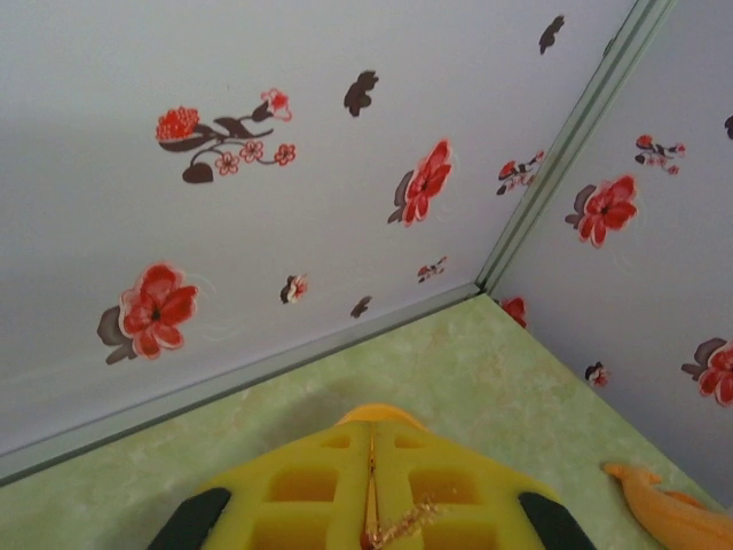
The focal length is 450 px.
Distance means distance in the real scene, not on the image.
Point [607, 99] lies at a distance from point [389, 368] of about 0.49 m.
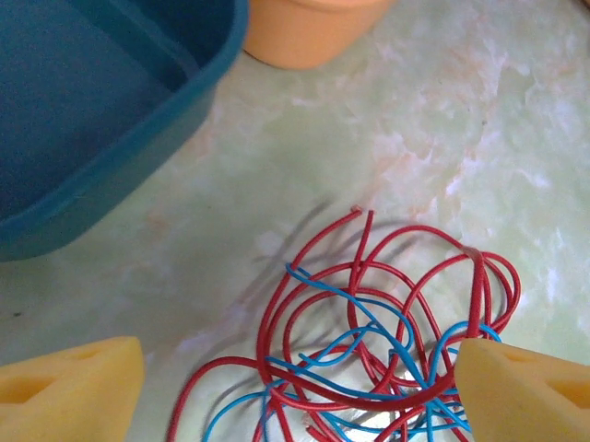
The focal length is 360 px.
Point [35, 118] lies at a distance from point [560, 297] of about 0.31 m.
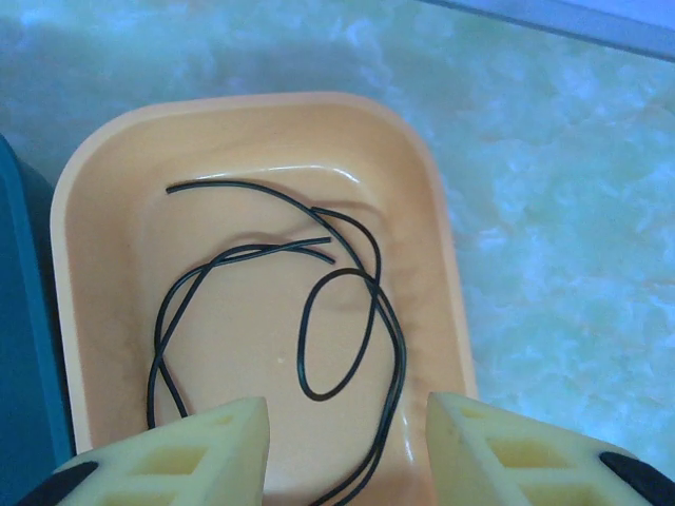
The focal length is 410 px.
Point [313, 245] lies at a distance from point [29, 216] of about 0.13 m.
